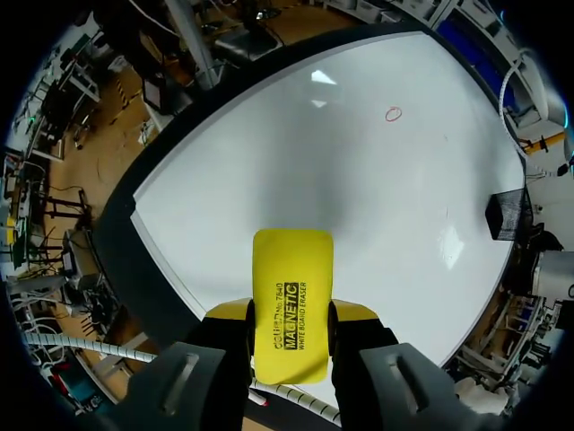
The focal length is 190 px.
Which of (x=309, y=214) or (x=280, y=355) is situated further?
(x=309, y=214)

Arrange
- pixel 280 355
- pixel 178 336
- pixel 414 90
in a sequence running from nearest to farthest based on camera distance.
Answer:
pixel 280 355 → pixel 178 336 → pixel 414 90

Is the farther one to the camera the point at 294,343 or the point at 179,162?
the point at 179,162

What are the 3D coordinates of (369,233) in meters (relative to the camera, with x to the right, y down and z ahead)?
(0.090, 0.015, 0.205)

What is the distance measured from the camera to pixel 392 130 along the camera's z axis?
213 mm

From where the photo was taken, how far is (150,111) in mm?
666

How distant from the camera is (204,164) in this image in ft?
0.671

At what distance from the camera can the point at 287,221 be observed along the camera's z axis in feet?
0.667

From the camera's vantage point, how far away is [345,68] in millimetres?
217

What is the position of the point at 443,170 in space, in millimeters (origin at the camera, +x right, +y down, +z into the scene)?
(232, -76, 213)

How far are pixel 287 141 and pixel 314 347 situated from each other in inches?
8.00

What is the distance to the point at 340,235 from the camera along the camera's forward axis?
0.204 m

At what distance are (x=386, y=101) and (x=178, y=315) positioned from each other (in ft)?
1.375

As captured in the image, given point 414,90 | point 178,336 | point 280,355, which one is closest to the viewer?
point 280,355

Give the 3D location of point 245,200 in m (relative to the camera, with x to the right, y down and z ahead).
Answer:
(-0.051, -0.021, 0.203)

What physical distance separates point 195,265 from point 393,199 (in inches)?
9.84

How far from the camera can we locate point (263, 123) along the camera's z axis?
0.684 feet

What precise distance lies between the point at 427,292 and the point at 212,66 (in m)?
1.178

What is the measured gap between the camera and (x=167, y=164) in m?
0.204

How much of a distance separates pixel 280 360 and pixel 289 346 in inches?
0.45

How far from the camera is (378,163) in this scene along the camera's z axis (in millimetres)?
209

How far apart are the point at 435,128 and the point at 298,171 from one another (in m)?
0.248
